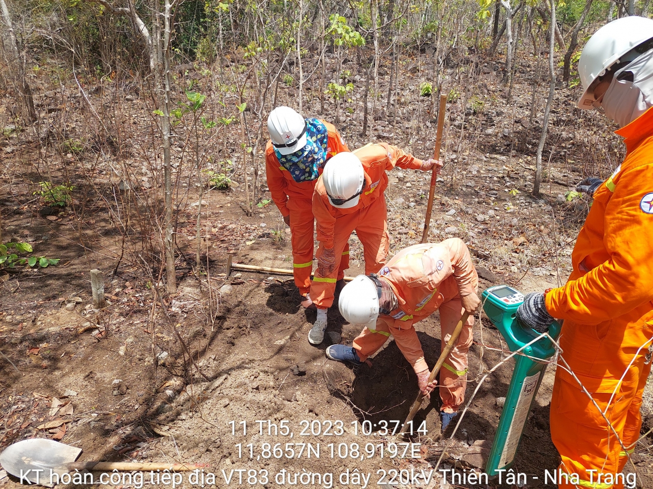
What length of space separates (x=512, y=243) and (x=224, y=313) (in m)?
3.17

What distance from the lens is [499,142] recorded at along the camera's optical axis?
25.1 ft

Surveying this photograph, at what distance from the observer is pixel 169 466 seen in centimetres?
219

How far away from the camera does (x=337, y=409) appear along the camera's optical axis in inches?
107

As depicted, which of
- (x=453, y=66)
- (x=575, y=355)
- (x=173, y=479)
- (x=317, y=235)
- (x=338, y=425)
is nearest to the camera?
(x=575, y=355)

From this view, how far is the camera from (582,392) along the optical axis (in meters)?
1.63

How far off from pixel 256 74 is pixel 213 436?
4060mm

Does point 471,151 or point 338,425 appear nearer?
point 338,425

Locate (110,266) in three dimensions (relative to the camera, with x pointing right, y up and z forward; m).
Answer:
(-2.07, -0.21, 3.87)

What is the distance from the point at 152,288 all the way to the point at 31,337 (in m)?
0.92

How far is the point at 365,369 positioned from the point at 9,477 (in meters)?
2.17

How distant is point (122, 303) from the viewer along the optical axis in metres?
3.40

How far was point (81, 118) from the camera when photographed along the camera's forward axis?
7031 mm

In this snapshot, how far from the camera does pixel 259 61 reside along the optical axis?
5.20m

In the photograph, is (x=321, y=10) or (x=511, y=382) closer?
(x=511, y=382)

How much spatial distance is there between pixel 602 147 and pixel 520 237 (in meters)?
1.81

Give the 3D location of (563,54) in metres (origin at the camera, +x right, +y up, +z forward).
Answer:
(7.10, 5.69, 12.11)

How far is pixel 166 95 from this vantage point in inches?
107

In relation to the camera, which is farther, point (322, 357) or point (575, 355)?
point (322, 357)

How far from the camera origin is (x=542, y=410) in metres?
2.63

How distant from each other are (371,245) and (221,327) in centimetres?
138

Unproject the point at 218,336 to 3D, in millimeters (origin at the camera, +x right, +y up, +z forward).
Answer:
(-848, -726, 3176)

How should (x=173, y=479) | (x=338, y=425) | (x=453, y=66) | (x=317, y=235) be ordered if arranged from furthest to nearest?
(x=453, y=66)
(x=317, y=235)
(x=338, y=425)
(x=173, y=479)
